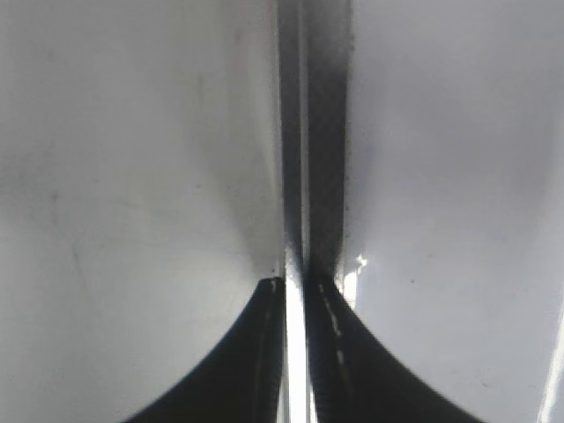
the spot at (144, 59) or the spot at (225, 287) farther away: The spot at (225, 287).
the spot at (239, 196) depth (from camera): 4.6 inches.
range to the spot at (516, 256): 4.7 inches.
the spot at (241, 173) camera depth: 4.5 inches.
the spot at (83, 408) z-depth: 5.7 inches.
